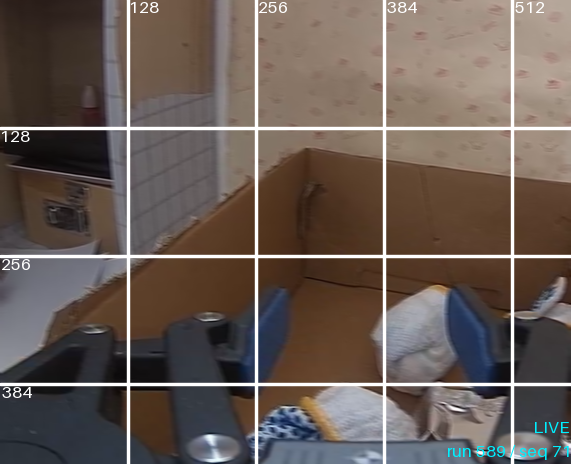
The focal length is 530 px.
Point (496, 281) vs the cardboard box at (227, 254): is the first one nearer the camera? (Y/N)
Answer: N
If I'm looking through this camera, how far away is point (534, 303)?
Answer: ~385 mm
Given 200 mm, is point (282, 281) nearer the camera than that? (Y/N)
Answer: N
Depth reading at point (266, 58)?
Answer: ~428 mm
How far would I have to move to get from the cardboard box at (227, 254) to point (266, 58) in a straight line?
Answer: ~203 mm
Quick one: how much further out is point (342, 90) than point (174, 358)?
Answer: ~322 mm
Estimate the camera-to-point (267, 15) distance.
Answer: ~413 mm
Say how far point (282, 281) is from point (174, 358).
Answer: ~306 mm
